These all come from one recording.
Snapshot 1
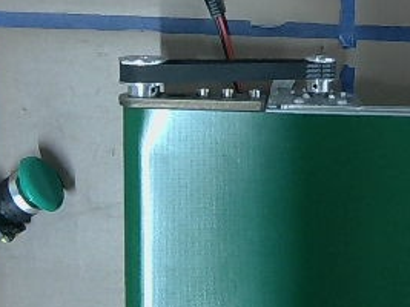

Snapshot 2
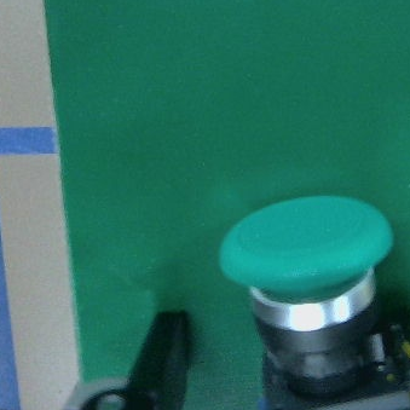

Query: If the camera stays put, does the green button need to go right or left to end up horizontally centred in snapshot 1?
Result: Right
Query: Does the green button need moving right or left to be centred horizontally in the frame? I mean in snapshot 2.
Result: Left
